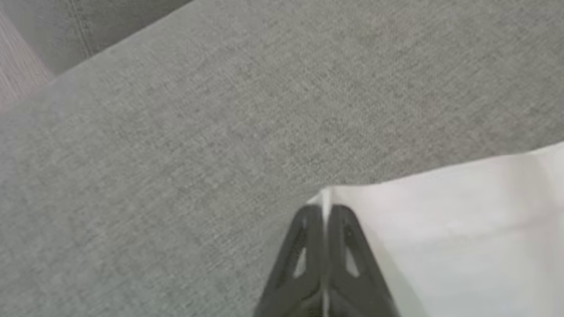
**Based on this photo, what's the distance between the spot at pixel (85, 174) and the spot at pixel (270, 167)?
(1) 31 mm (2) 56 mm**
(2)

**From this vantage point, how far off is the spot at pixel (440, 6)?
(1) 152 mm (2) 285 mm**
(1)

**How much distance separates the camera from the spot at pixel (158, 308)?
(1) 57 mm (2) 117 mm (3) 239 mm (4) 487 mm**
(2)

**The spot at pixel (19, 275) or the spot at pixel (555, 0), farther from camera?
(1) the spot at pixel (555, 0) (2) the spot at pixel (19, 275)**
(1)

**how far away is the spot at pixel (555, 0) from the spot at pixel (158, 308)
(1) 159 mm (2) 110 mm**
(1)

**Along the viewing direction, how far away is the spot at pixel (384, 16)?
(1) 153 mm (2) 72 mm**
(1)

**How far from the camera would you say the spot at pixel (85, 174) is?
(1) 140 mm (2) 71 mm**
(1)

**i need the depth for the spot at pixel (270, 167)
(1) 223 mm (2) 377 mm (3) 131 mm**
(3)

